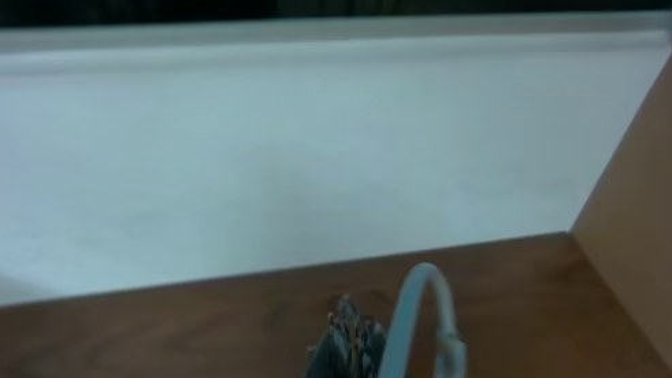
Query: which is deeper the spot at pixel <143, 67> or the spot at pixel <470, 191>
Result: the spot at pixel <470, 191>
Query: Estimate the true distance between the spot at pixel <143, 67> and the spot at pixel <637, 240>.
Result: 713 mm
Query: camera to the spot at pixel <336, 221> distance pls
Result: 666 mm
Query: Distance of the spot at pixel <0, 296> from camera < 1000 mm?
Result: yes
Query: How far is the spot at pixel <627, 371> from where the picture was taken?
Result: 606 mm
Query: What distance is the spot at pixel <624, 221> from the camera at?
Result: 678 mm
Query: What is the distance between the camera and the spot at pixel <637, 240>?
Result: 658 mm
